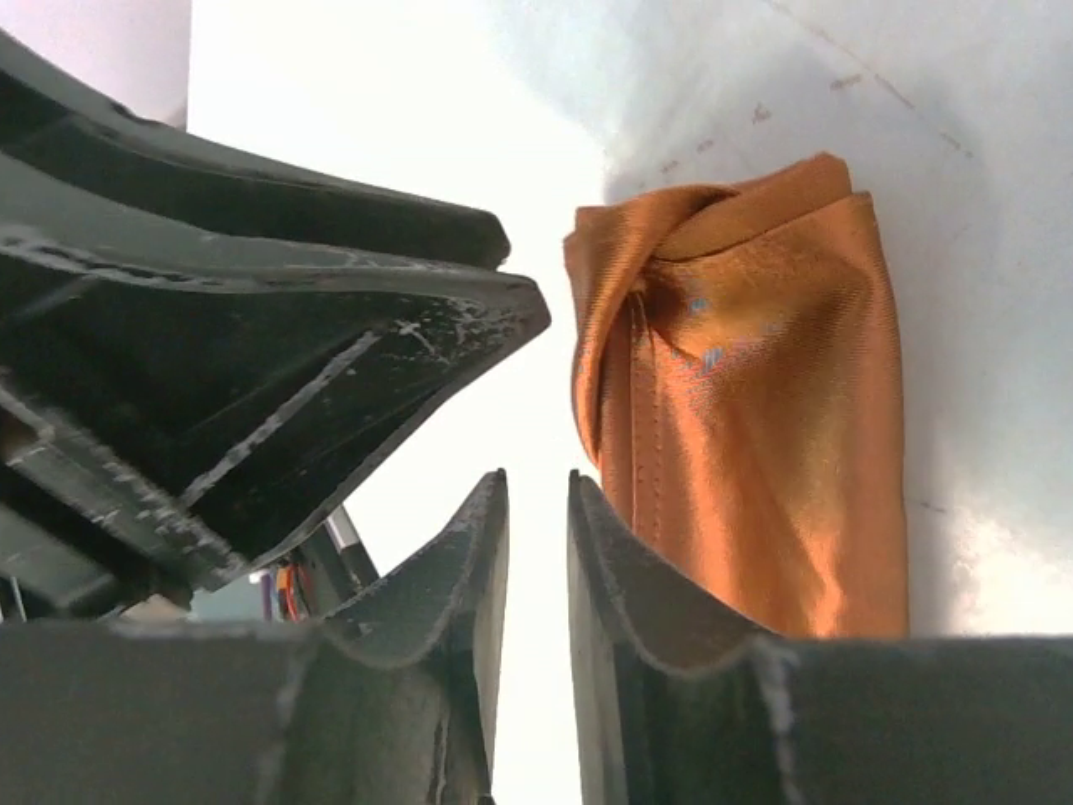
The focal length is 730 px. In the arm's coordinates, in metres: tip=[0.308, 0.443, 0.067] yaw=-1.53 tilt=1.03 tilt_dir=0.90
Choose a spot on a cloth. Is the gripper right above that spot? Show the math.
Cloth: at (738, 381)
Where the gripper would land: (656, 446)
Error right in the image ≈ 0.019 m
Error up in the image ≈ 0.019 m
Image right, in the arm's axes = (cos(yaw), sin(yaw)) = (cos(-1.53), sin(-1.53)) = (0.041, -0.999)
Image up, in the arm's axes = (-sin(yaw), cos(yaw)) = (0.999, 0.041)
Move = error right × image right + error up × image up = 0.019 × (0.041, -0.999) + 0.019 × (0.999, 0.041) = (0.020, -0.018) m
Goal = tip + move = (0.308, 0.443) + (0.020, -0.018) = (0.328, 0.425) m
Distance to move = √(0.020² + (-0.018)²) = 0.027 m
Lined up (within 0.02 m)? 0.027 ≥ 0.02, so no
